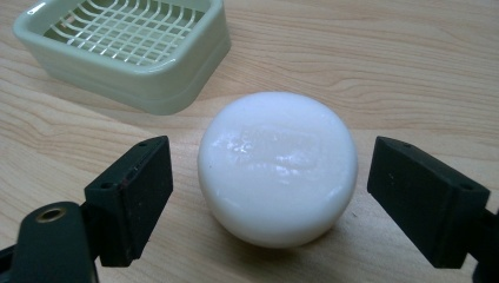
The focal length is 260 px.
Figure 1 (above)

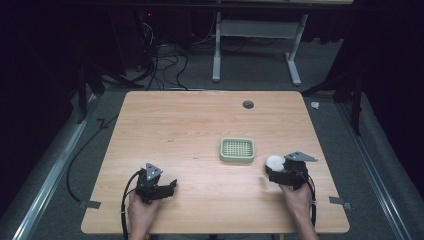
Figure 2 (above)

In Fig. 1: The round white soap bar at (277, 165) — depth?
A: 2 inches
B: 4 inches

B

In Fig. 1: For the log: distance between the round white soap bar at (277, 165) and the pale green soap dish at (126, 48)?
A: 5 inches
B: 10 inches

A

